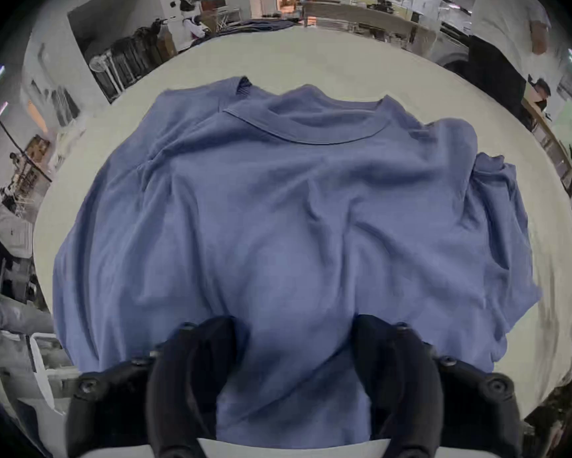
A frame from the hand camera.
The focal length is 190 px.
The estimated depth of the point at 257,273 from the camera is 0.090 m.
From where the picture was taken, the point at 436,111 is about 0.164 m away.
Looking through the camera, the point at 332,116 is about 0.141 m away.
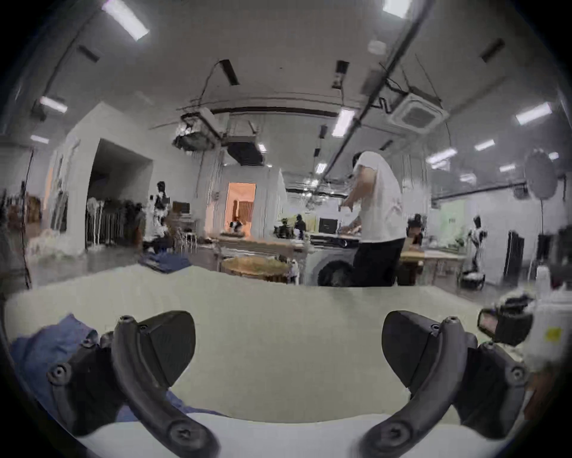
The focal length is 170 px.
The estimated depth of the point at 229,354 from the camera is 0.317 m.
From where the picture was taken, the point at 366,128 is about 5.678 m away.
Looking through the camera, the point at 322,287 is about 0.920 m away.
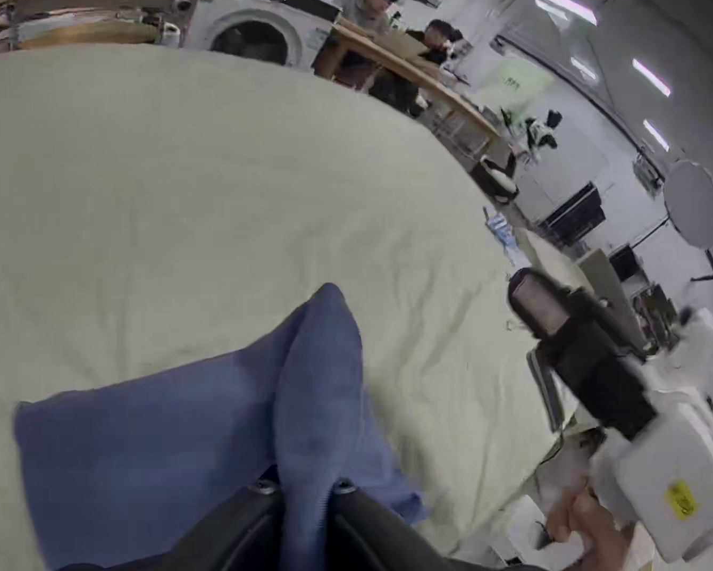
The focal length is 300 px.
The estimated depth of the point at 213,256 from the camera is 0.244 m.
From where the picture was taken, the point at 483,502 is about 0.269 m away.
Looking through the camera, the point at 436,277 is about 0.443 m away.
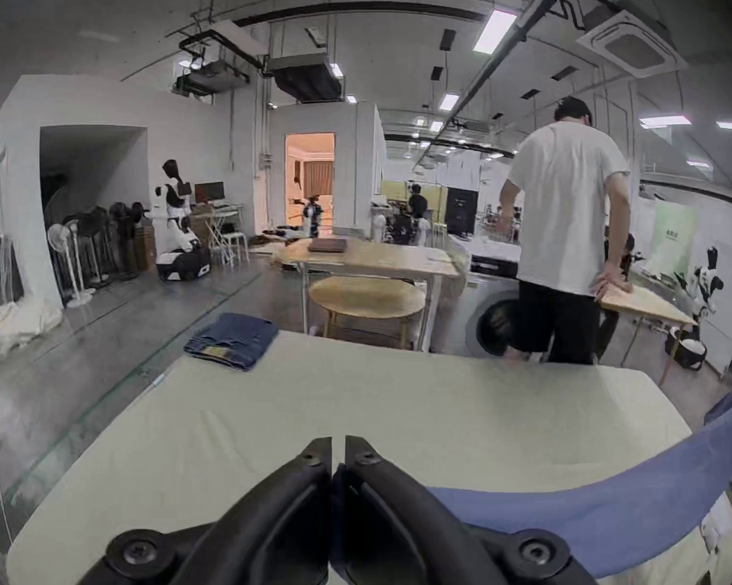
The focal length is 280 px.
The estimated depth of the point at 282,163 from the camera is 5.657 m.
From where the picture was taken, the point at 267,219 is about 5.996 m away.
Looking through the camera, the point at 341,258 is about 1.427 m away.
